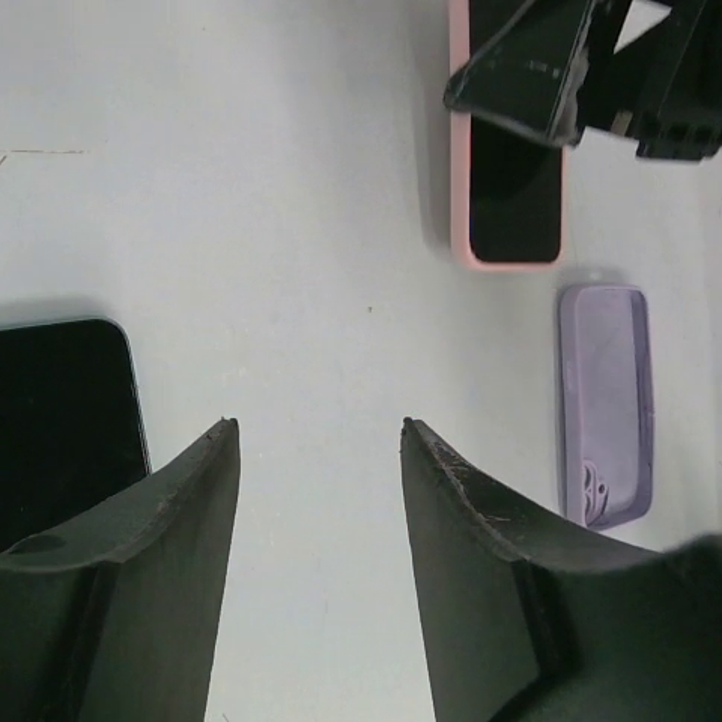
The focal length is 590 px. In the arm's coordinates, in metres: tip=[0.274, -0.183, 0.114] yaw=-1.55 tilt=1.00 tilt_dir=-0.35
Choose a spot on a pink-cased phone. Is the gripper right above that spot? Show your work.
Pink-cased phone: at (507, 209)
Going straight down, the gripper lands at: (198, 415)
Offset right in the image ≈ 0.148 m
Offset up in the image ≈ 0.098 m
Image right, in the arm's axes = (cos(yaw), sin(yaw)) = (cos(-1.55), sin(-1.55)) = (0.021, -1.000)
Image up, in the arm's axes = (-sin(yaw), cos(yaw)) = (1.000, 0.021)
Move = offset right × image right + offset up × image up = 0.148 × (0.021, -1.000) + 0.098 × (1.000, 0.021) = (0.101, -0.146) m
Goal = tip + move = (0.274, -0.183) + (0.101, -0.146) = (0.375, -0.329) m
Length of the move = √(0.101² + (-0.146)²) = 0.178 m
Lined up (within 0.02 m)? 0.178 ≥ 0.02, so no
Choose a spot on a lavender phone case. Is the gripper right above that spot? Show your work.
Lavender phone case: at (603, 319)
Going straight down, the gripper lands at: (198, 415)
Offset right in the image ≈ 0.263 m
Offset up in the image ≈ 0.052 m
Image right, in the arm's axes = (cos(yaw), sin(yaw)) = (cos(-1.55), sin(-1.55)) = (0.021, -1.000)
Image up, in the arm's axes = (-sin(yaw), cos(yaw)) = (1.000, 0.021)
Move = offset right × image right + offset up × image up = 0.263 × (0.021, -1.000) + 0.052 × (1.000, 0.021) = (0.058, -0.262) m
Goal = tip + move = (0.274, -0.183) + (0.058, -0.262) = (0.332, -0.445) m
Length of the move = √(0.058² + (-0.262)²) = 0.268 m
Lined up (within 0.02 m)? 0.268 ≥ 0.02, so no
